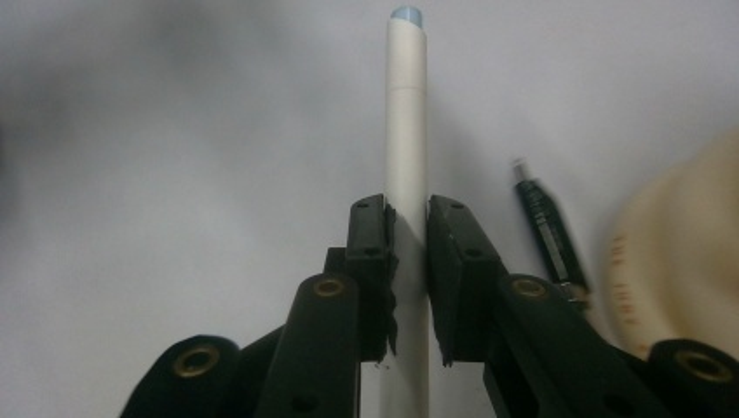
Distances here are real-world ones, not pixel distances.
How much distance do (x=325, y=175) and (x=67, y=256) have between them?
12.0 centimetres

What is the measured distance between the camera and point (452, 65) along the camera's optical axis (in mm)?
192

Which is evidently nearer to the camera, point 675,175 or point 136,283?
point 675,175

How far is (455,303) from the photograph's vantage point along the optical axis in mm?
74

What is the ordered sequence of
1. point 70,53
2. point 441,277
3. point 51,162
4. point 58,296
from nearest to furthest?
point 441,277
point 58,296
point 51,162
point 70,53

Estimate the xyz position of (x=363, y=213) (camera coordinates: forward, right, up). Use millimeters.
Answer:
(92, -1, -1)

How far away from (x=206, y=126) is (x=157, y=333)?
9.8 centimetres

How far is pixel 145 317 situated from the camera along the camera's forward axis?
15.5cm

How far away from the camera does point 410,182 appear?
89 millimetres

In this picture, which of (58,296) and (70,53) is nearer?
(58,296)

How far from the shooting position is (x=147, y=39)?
0.209 m

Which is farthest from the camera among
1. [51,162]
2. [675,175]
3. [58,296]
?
[51,162]

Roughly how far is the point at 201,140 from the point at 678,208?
190mm

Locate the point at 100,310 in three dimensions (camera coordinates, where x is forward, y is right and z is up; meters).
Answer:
(0.157, -0.112, -0.043)

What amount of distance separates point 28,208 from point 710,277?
10.21 inches

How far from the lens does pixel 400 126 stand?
90mm

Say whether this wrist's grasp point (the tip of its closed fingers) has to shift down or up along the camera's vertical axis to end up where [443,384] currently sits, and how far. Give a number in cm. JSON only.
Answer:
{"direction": "down", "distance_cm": 5.9}

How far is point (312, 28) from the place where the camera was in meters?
0.206

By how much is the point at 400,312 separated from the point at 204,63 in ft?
0.588

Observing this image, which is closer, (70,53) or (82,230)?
(82,230)

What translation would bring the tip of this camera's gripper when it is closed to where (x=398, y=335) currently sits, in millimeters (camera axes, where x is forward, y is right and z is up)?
(-27, -2, -22)

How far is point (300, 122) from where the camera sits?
7.25 inches

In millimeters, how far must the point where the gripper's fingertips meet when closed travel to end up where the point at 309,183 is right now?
72

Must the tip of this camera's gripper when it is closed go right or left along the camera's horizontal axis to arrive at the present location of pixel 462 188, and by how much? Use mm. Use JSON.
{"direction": "right", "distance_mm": 33}

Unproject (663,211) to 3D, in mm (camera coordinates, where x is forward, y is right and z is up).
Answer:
(118, 93, -1)

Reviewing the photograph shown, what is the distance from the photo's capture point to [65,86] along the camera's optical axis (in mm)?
201

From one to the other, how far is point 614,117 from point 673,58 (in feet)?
0.162
